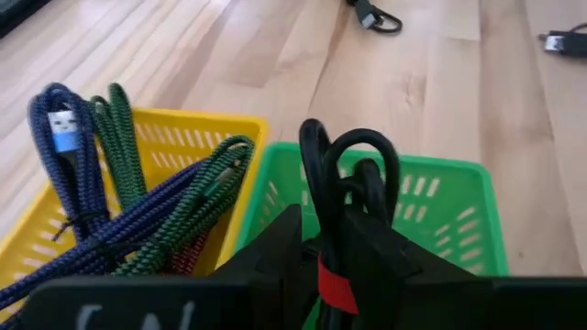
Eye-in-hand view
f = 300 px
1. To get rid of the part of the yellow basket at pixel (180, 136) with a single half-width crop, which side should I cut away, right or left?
Left
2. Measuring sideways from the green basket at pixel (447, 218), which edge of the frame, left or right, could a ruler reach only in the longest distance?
Left
